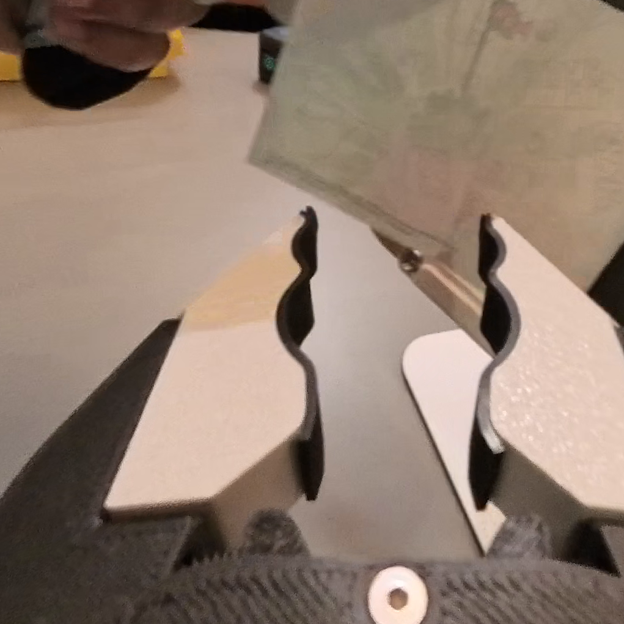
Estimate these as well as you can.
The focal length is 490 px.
- farther from viewpoint the spot at x=337, y=119 vs the spot at x=451, y=394: spot at x=451, y=394
- nearest to cam (the spot at x=557, y=300|the spot at x=349, y=239): spot at x=557, y=300
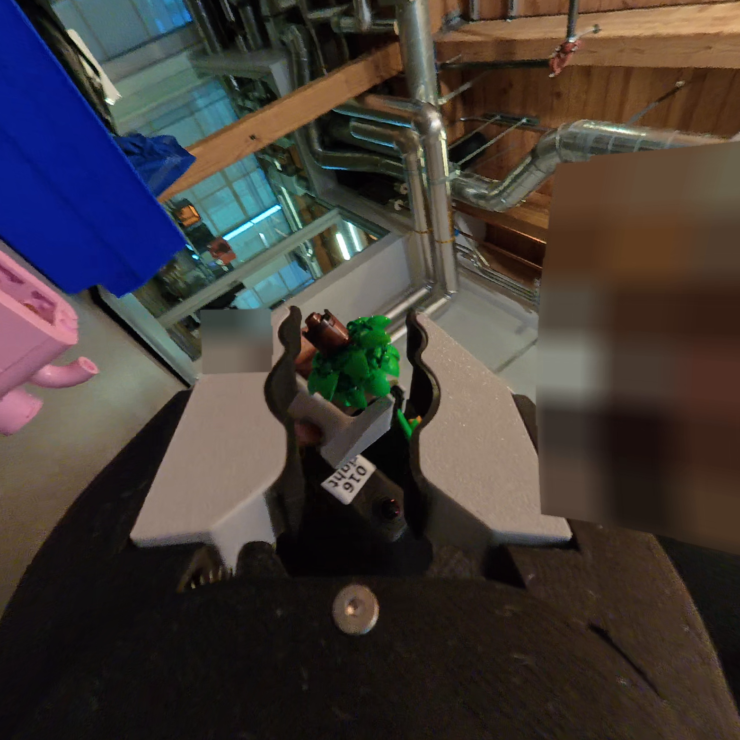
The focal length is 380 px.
- farther from viewpoint the spot at x=391, y=142 vs the spot at x=71, y=490: spot at x=391, y=142
- nearest to cam (the spot at x=50, y=123|the spot at x=465, y=73): spot at x=50, y=123
